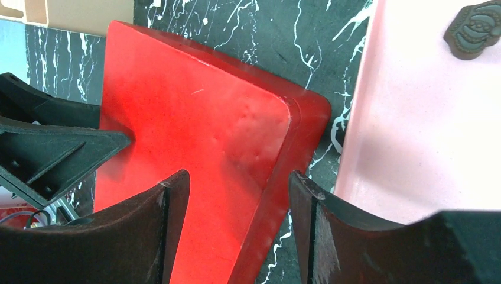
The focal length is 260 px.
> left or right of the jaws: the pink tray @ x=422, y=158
From what I can see, right.
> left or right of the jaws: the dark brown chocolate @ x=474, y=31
From what I can see, right.
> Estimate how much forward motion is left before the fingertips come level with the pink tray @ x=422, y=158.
1.3 centimetres forward.
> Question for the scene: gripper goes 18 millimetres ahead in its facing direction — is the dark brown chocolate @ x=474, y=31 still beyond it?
Yes.
